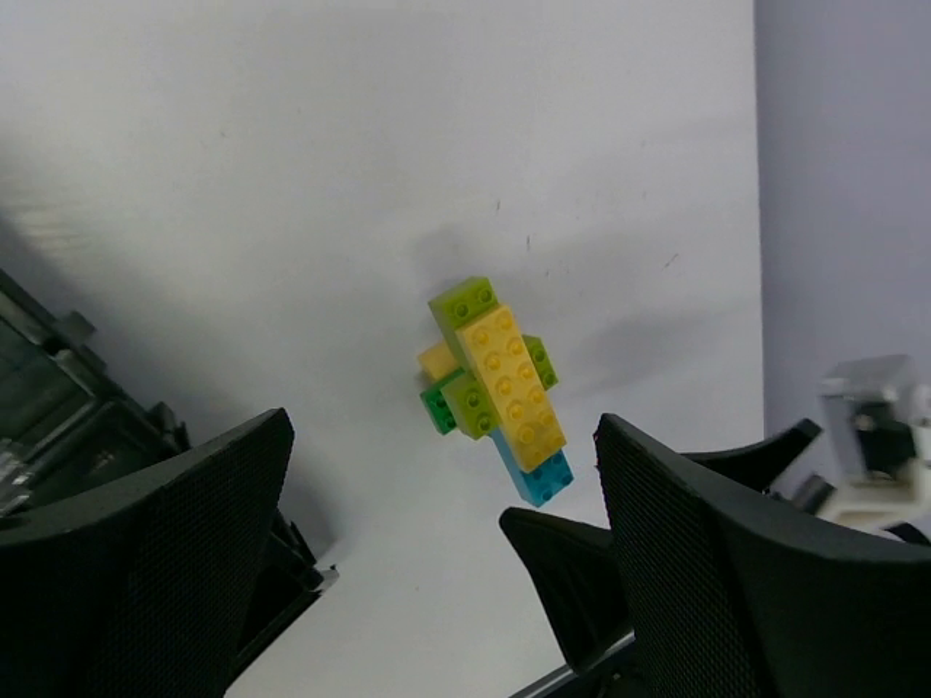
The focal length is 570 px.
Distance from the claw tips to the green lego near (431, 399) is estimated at 21.9 centimetres.
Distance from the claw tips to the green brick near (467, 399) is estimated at 16.5 centimetres.
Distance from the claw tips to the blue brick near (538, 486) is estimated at 20.5 centimetres.
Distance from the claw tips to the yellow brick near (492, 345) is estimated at 15.6 centimetres.
